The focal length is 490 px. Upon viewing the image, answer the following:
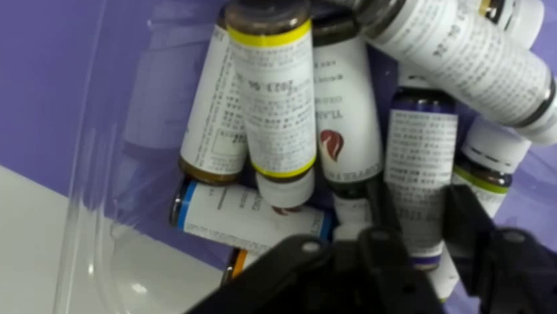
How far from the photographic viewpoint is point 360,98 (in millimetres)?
159

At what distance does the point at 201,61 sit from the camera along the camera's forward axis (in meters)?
0.189

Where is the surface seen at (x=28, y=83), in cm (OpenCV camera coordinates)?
(-9.6, -2.8, 20.1)

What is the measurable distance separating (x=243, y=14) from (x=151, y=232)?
12.3 centimetres

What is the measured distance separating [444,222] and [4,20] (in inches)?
6.97

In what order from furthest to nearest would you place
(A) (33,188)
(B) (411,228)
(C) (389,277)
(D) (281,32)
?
(A) (33,188) > (B) (411,228) > (D) (281,32) > (C) (389,277)

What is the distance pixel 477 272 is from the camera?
131 mm

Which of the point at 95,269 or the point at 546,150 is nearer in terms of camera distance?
the point at 546,150

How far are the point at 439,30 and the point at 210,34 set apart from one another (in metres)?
0.089

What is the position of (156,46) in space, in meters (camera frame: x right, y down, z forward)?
(-0.045, -0.041, 0.189)

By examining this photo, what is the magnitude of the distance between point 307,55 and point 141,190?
0.108m

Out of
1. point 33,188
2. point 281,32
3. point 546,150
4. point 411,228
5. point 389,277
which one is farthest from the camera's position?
point 33,188

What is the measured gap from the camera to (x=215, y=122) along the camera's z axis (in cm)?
17.1

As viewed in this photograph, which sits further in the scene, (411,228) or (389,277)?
(411,228)

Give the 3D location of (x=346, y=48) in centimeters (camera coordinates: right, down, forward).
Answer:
(2.2, -3.4, 15.3)

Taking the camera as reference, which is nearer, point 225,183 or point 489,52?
point 489,52

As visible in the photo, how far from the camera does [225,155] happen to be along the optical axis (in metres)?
0.176

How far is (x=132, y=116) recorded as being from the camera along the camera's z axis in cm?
20.1

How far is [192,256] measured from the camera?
8.77 inches

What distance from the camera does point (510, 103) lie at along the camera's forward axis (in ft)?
0.458

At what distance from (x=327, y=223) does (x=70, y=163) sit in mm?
110

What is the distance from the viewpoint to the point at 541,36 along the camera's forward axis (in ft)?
0.552

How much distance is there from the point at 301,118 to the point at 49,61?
10.7 centimetres
